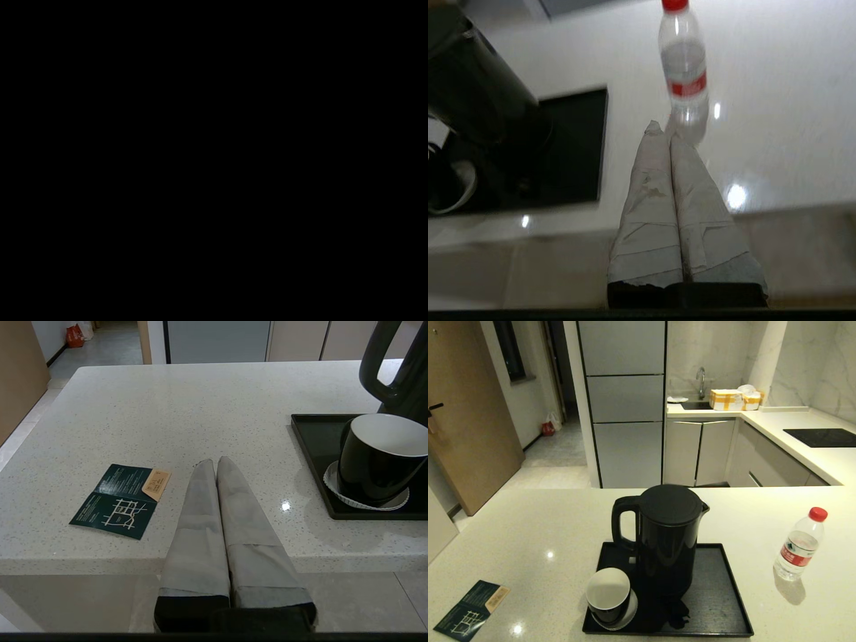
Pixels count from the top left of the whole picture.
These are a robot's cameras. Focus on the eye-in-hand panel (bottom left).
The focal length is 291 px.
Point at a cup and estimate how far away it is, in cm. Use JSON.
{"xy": [382, 455], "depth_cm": 30.7}
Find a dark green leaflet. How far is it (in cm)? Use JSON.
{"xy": [119, 502], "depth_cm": 39.1}
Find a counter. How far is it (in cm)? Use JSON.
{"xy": [192, 402], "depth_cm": 60.4}
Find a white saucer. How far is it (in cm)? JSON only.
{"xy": [394, 502], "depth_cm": 36.3}
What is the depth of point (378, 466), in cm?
31.8
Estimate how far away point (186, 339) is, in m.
1.663
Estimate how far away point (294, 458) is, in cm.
46.1
